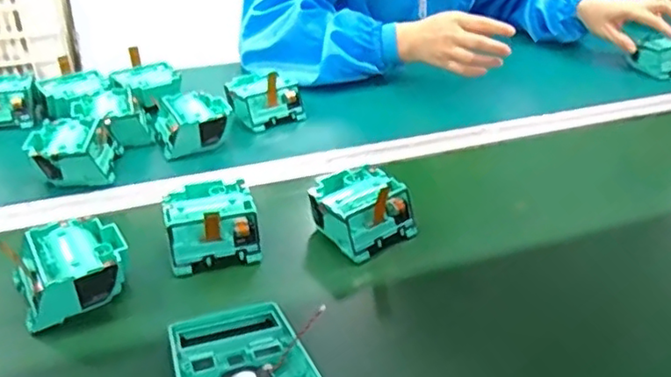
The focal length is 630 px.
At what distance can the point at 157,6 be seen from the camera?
1.410 metres

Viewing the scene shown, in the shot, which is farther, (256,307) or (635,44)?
(635,44)

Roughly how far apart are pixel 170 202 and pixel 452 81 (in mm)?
497

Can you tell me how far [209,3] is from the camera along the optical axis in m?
1.433

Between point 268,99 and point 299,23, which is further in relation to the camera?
point 299,23

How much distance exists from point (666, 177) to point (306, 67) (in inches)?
21.40

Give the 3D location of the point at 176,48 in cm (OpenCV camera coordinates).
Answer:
(-36.9, -32.4, 145.1)

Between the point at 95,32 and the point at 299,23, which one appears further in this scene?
the point at 95,32

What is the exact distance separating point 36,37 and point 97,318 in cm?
102.0

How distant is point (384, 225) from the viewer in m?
0.546

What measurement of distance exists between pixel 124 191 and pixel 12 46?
33.14 inches

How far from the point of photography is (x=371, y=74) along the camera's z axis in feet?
2.746

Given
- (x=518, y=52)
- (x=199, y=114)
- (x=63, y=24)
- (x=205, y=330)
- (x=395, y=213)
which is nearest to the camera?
(x=205, y=330)

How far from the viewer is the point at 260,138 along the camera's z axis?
2.356ft

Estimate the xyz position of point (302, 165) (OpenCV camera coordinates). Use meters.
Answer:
(-0.034, -0.024, 0.646)

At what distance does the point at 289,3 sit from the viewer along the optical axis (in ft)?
2.751

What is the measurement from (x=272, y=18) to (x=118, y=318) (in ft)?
1.638

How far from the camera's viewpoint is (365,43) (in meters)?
0.822

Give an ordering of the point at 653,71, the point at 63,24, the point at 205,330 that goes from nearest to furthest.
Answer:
the point at 205,330 < the point at 653,71 < the point at 63,24

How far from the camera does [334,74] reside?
2.640ft

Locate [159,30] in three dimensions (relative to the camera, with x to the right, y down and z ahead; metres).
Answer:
(-0.402, -0.362, 1.434)

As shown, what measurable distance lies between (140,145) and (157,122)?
0.125ft

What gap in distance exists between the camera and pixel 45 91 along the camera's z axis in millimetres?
722
